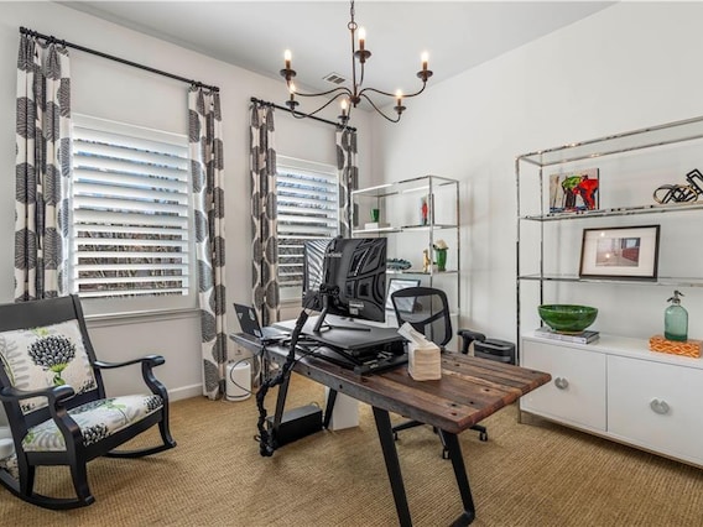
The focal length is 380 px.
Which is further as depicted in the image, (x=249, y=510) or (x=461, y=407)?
(x=249, y=510)

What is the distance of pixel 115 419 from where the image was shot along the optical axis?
205cm

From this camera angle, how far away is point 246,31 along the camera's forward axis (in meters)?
3.05

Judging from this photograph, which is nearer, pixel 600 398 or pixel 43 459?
pixel 43 459

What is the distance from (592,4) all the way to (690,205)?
1624 mm

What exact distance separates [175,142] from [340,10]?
5.59 ft

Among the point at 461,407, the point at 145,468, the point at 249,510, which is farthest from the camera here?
the point at 145,468

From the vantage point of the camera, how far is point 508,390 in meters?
1.44

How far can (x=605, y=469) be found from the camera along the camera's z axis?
2.18 metres

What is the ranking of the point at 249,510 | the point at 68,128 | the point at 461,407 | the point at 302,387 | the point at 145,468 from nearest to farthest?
the point at 461,407 < the point at 249,510 < the point at 145,468 < the point at 68,128 < the point at 302,387

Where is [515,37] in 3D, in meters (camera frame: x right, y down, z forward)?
(1.35, -1.86, 3.12)

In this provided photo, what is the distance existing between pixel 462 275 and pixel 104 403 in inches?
119

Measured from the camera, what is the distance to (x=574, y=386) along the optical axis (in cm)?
249

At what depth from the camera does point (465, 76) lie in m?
3.67

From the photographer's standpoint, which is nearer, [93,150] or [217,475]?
[217,475]

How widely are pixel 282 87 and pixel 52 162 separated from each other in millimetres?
2169

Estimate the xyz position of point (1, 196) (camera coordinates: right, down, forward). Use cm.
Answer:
(-229, -44, 252)

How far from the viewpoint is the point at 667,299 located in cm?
245

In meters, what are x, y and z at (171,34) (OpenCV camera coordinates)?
(-1.47, -1.87, 3.12)

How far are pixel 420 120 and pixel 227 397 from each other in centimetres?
335

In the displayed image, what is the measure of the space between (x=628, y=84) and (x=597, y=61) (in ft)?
1.00

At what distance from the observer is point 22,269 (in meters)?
2.50

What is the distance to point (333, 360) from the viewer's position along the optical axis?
5.87 ft
